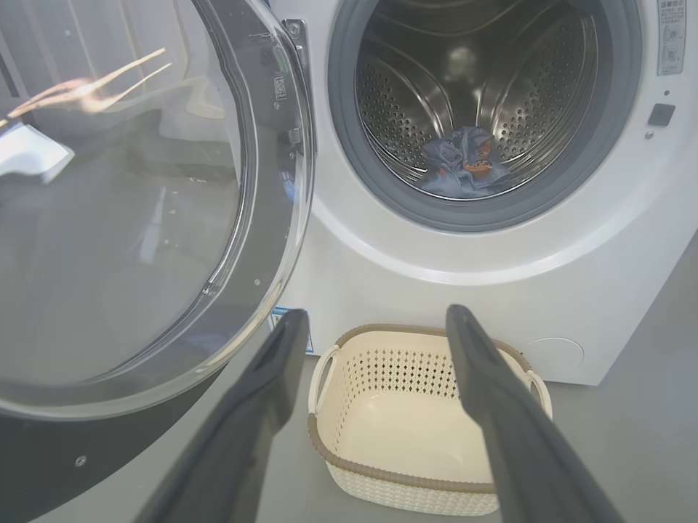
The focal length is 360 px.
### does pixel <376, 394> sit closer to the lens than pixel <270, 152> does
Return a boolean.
false

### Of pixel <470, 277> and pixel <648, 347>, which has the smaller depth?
pixel <470, 277>

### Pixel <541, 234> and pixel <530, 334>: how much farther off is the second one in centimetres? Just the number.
7.8

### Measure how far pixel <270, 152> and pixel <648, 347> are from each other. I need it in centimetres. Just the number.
78.4

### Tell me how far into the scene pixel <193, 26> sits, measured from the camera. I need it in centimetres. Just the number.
24.0

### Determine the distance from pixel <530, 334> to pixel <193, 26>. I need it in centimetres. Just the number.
54.2

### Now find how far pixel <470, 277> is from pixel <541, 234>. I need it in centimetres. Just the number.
10.9

